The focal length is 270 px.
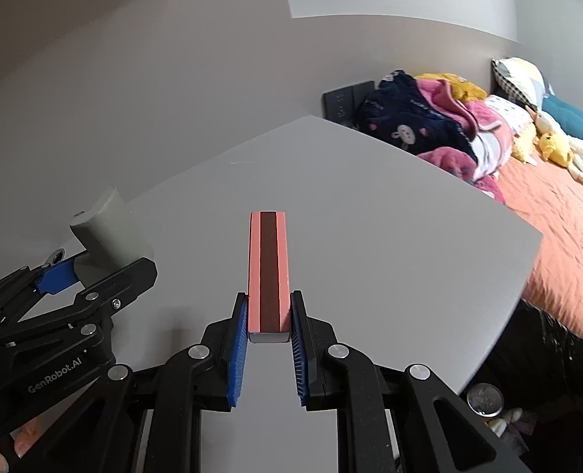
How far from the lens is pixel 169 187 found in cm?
41.5

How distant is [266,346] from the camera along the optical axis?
209 millimetres

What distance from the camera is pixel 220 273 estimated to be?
0.27 meters

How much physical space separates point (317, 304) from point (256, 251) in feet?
0.40

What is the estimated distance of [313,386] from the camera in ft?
0.22

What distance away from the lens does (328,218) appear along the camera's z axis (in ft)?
1.00

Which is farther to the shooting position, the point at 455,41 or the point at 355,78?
the point at 455,41

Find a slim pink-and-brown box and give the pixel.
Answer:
(268,273)

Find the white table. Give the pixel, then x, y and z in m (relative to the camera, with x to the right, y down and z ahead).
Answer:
(378, 225), at (0.096, -0.012, 0.284)

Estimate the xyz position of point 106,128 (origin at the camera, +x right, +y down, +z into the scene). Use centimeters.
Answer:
(-28.4, -16.9, 31.7)

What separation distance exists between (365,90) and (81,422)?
2.316 feet

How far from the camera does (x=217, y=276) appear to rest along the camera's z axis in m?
0.27

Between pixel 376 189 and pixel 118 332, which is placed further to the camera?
pixel 376 189

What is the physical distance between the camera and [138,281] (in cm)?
12.6

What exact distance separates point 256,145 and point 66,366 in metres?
0.46

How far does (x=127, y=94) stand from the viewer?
308mm

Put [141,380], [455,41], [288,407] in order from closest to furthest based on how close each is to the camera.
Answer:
1. [141,380]
2. [288,407]
3. [455,41]

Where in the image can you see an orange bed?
(574, 238)

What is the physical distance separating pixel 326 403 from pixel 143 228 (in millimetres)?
367

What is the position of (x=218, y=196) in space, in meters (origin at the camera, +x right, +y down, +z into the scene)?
(-0.104, -0.058, 0.369)
